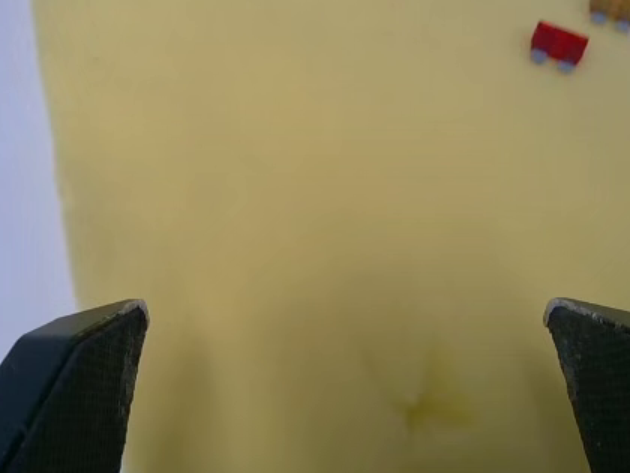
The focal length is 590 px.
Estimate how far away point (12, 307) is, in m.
0.140
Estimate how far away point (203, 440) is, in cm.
11.4
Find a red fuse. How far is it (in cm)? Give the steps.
Location: (552, 41)
Opposite edges: (533, 39), (581, 56)
Size in pixels = √((581 − 533)² + (56 − 39)²) = 51 px
Real size ≈ 1.8 cm
Depth = focal length × real size / size in pixels = 590 × 1.8 / 51 = 20.8 cm
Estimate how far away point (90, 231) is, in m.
0.148
